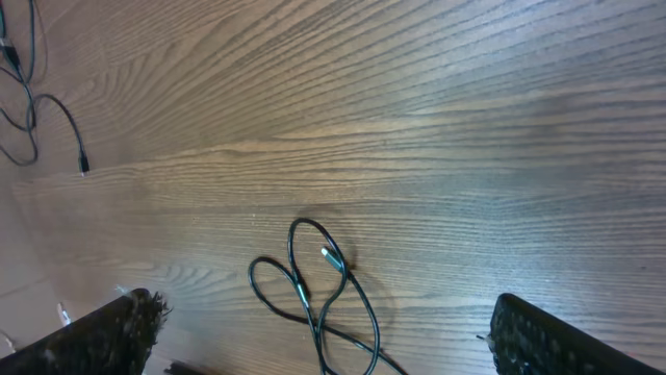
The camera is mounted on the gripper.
Tell me how far into the scene the spot at pixel (464,163) sits, measured from the camera. (Unit: cm) Round it. Answer in JSON. -> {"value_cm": 26}
In this picture, how far from the camera is the spot at pixel (501,44) in cm? Round it. Answer in JSON. -> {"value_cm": 22}
what is distance of the spot at pixel (547,351) to the camera
(Unit: cm) Round it. Answer in JSON. -> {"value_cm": 7}
how much further is the spot at pixel (249,309) than the spot at pixel (482,52) from the cam
(Unit: cm) Round it. Answer in JSON. -> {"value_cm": 22}
